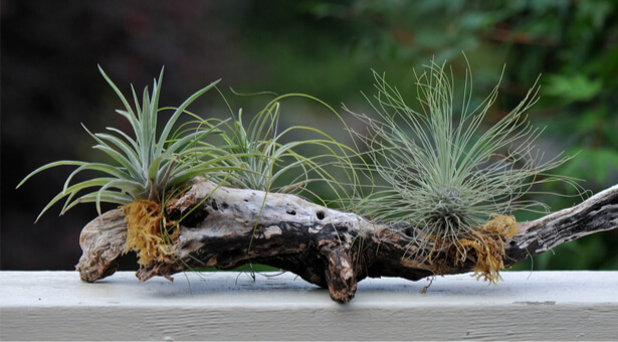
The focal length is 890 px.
Tell me how far into the scene the green air plant at pixel (451, 171) sits, measured from the camera. Report lengths in cm. Leave out the unit. 45.5
Tell me the distance between the camera and the point at (475, 234). Report lengths in cm. Leave out the unit. 45.3
Estimate the distance from the camera to the point at (444, 264). Report lengths in cm. Leave out the unit. 45.5
Please tell me the depth of the point at (425, 206) as seen from the camera. Report lengths in cm. Leave out the unit. 45.4
Distance of the green air plant at pixel (451, 171) relative to the point at (425, 206)? Report lengths in cm. Leave out the unit. 2.2
